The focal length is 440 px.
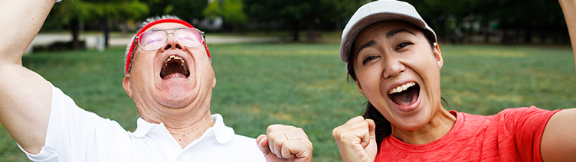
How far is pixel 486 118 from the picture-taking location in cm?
196

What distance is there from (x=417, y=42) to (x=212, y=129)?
104 centimetres

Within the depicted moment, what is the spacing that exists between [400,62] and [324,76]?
31.1 ft

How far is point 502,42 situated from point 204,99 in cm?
3309

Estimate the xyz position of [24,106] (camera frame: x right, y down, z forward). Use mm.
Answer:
(-985, 96, 1665)

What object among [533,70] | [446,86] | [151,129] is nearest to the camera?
[151,129]

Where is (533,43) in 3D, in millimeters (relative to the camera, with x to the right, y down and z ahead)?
(16393, -2479, 29450)

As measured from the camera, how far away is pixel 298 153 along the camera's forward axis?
164cm

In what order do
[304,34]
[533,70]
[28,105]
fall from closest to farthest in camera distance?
[28,105] < [533,70] < [304,34]

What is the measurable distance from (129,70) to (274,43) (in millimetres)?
31861

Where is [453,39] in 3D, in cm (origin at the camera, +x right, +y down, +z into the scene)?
(1271, -320, 3385)

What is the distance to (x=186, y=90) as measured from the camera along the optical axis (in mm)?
2136

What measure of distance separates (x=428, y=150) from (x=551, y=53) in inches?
795

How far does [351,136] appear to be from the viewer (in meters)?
1.62

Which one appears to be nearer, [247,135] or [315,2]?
[247,135]

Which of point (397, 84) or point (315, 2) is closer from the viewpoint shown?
point (397, 84)

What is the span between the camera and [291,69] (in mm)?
13203

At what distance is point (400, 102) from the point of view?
2002 millimetres

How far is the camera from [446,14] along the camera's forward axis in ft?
117

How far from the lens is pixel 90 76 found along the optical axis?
10.8m

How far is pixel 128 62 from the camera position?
2.40 meters

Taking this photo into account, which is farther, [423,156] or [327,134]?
[327,134]

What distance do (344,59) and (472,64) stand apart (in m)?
13.0
